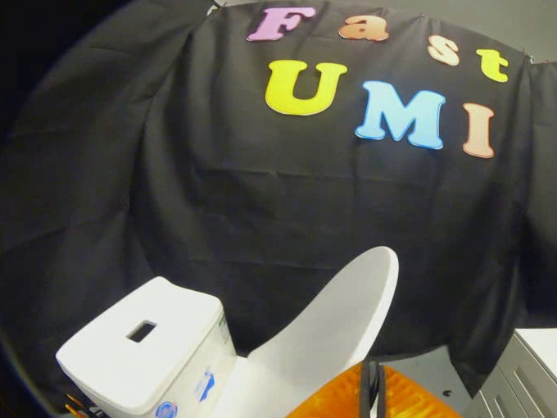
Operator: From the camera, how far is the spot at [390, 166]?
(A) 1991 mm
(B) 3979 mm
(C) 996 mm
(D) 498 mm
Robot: C
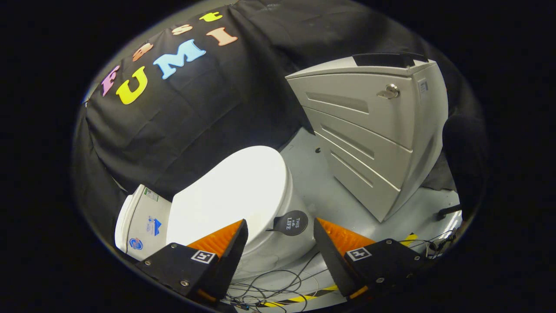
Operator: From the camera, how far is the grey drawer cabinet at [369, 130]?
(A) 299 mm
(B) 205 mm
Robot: B
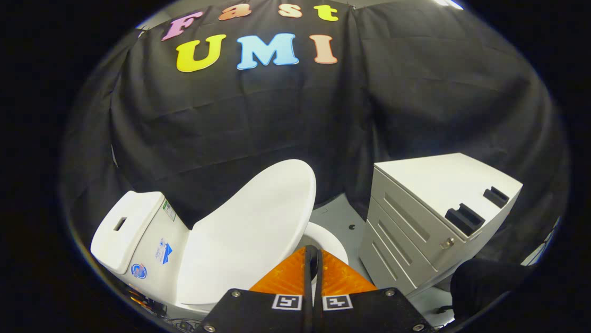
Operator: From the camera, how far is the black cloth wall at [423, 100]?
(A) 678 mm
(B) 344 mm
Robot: A
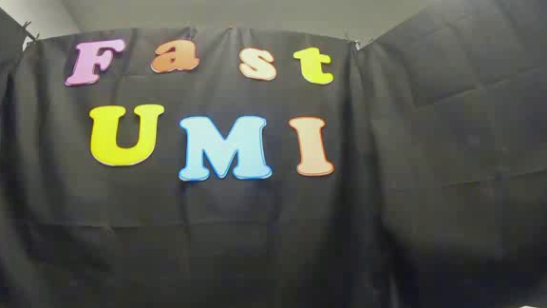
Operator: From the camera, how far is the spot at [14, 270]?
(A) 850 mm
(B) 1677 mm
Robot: A
